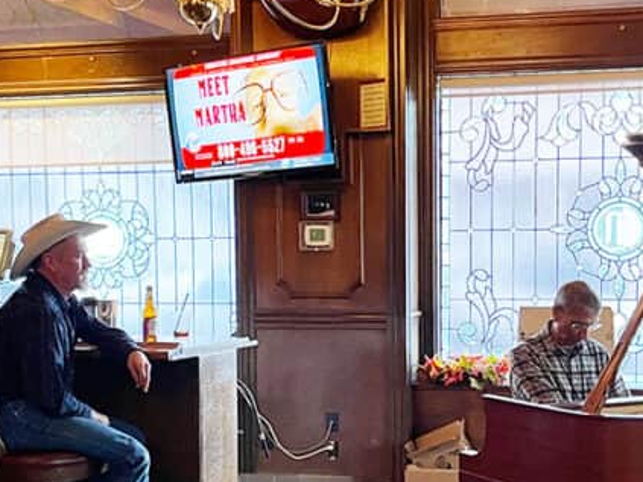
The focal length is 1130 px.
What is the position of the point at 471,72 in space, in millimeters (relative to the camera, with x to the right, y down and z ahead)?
(817, -908, 6144)

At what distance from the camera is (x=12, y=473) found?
3562 mm

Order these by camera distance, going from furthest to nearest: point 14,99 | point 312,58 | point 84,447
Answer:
point 14,99 > point 312,58 > point 84,447

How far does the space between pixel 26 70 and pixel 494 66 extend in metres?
2.72

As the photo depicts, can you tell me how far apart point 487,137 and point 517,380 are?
2610mm

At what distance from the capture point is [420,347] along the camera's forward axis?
6.22 metres

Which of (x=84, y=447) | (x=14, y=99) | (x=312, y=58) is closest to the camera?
(x=84, y=447)

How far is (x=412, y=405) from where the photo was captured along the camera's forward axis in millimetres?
6049

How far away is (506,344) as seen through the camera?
6157 mm

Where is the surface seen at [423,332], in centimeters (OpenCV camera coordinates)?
(57, 51, 624)

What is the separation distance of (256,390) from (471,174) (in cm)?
168

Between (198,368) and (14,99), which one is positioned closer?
(198,368)

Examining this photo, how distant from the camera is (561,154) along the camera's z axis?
6049mm

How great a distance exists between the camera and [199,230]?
6.56 metres

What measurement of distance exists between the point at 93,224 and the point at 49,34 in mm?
3290

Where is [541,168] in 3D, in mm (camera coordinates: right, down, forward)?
(1191, -392, 6081)

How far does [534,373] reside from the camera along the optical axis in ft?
12.4

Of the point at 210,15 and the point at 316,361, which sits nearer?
the point at 210,15

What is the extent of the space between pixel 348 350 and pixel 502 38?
185cm

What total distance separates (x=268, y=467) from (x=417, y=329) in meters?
1.12

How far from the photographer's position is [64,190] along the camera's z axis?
22.3 feet

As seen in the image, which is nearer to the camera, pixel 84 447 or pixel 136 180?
pixel 84 447

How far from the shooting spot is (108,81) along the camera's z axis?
6.59 meters
